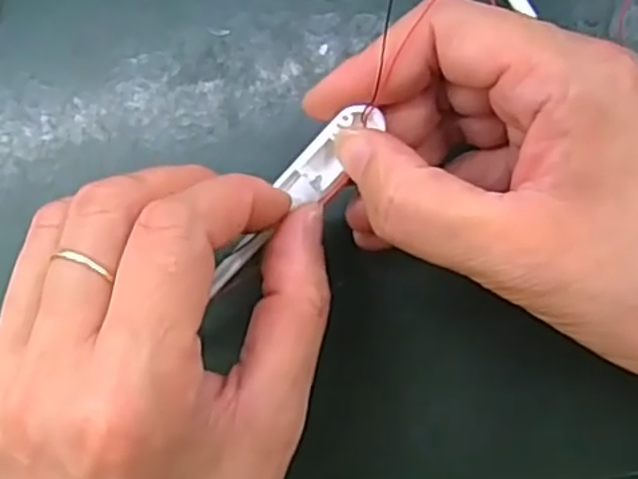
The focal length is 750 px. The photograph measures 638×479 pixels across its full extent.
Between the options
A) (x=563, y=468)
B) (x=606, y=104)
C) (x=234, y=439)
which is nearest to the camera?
(x=606, y=104)

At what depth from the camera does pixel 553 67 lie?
0.174 metres

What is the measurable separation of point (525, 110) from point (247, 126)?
0.373ft

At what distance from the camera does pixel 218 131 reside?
0.874ft

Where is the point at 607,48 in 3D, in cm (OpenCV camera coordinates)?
(6.8, -4.5, 17.2)

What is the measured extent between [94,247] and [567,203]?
11.1 centimetres

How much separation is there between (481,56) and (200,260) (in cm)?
8.4

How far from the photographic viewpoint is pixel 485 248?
7.04 inches

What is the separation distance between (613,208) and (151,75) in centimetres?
17.2

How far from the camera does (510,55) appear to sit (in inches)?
7.00

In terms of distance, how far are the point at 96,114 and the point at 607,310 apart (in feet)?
0.624

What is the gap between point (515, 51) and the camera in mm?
177

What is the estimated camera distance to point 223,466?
188 mm

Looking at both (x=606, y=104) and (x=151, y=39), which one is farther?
(x=151, y=39)

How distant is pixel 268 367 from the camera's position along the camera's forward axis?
0.648ft

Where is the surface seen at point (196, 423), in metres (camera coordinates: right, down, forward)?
(-0.028, 0.042, 0.176)

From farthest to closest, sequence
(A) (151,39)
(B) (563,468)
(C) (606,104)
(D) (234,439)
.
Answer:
1. (A) (151,39)
2. (B) (563,468)
3. (D) (234,439)
4. (C) (606,104)

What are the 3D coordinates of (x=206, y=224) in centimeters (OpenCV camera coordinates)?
(-2.6, -0.4, 17.8)

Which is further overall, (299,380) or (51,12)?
(51,12)

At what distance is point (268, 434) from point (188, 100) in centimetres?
12.8

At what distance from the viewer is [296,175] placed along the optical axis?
0.218m

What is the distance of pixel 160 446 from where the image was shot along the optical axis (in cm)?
16.8

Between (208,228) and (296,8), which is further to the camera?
(296,8)
